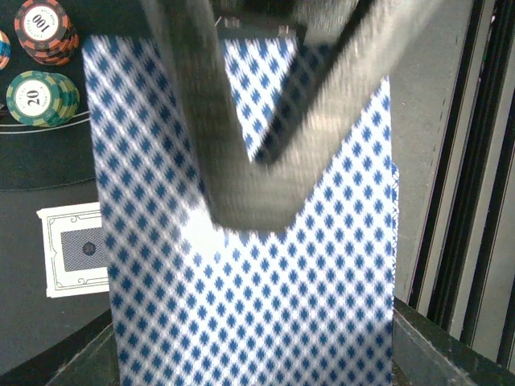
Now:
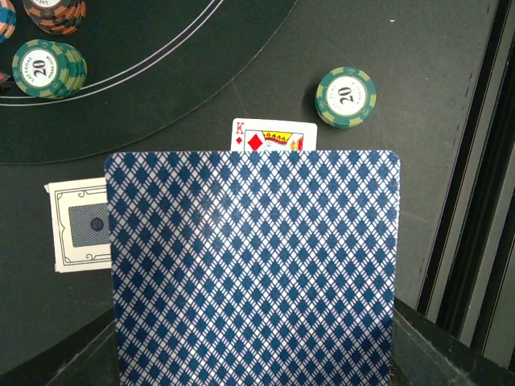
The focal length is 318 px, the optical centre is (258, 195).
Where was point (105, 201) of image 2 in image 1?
[97, 225]
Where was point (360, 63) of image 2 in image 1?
hidden
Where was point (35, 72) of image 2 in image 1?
[29, 102]
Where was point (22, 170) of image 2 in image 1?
[14, 197]
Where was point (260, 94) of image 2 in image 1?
hidden
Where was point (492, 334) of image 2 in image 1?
[476, 347]
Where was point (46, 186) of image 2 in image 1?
[38, 212]
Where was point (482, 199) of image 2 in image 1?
[460, 216]
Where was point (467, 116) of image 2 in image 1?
[442, 138]
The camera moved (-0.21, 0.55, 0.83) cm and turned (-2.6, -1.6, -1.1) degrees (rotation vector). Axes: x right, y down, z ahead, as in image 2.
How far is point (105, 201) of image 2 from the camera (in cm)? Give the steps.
Match in image 1: (97, 225)
Lens distortion: small
Without the rotation = (97, 225) rotated by (2.6, 1.6, 1.1) degrees = (108, 207)
Shift in y = 207 - 201 = 6 px, too small to triangulate
Depth by eye ≈ 21.8 cm
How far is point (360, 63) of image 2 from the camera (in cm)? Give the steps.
Match in image 1: hidden, so can't triangulate
Depth by eye ≈ 22.8 cm
